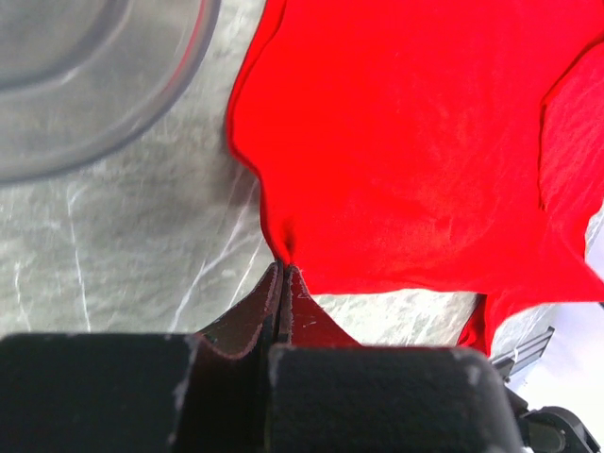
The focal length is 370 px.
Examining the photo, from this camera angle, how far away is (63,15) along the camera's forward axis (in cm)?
12.7

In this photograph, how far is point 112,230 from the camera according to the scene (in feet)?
0.545

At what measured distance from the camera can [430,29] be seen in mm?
228

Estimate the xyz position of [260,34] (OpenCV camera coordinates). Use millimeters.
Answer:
(-19, -89, 168)

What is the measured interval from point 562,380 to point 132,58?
945 mm

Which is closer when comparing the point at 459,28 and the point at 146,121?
the point at 146,121

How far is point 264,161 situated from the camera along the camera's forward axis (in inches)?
7.61

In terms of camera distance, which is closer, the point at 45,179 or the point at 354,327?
the point at 45,179

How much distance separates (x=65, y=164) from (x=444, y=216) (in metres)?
0.277

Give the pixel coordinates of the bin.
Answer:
[84, 67]

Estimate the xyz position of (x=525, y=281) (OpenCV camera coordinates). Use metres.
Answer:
(0.283, 0.067, 0.461)

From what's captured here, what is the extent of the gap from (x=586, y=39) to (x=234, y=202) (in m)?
0.369

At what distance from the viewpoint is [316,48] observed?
0.186 m

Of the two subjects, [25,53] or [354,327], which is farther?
[354,327]

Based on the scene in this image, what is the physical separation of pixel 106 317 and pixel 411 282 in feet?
0.793

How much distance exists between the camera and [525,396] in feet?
2.672

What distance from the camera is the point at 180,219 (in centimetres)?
18.3

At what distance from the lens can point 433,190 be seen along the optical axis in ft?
0.965
